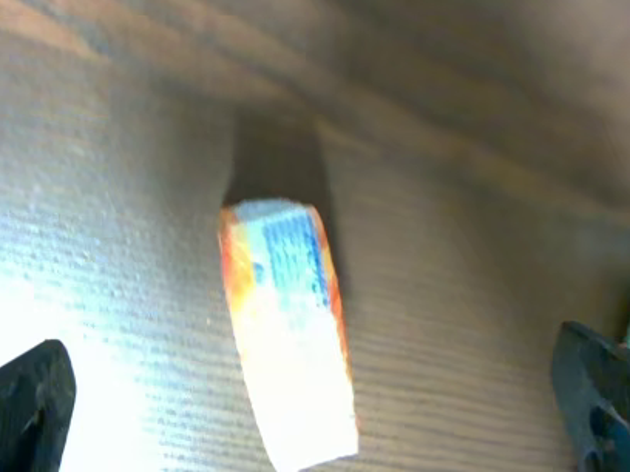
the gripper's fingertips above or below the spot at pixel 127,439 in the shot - above
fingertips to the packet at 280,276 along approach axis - 42 millimetres
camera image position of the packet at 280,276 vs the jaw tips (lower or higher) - higher
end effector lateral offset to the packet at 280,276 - left 6 millimetres
